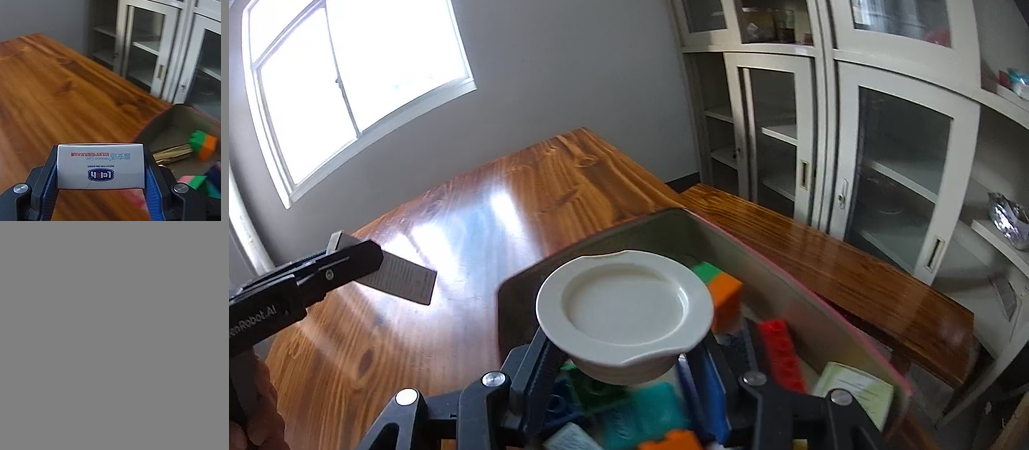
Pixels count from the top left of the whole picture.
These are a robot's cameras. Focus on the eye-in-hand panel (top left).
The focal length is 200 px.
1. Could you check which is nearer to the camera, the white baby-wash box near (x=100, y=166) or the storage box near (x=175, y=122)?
Should be the white baby-wash box.
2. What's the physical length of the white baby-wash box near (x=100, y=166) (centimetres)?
I'd guess 4.7 cm.
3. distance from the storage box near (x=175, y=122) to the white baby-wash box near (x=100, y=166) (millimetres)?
My estimate is 286 mm.
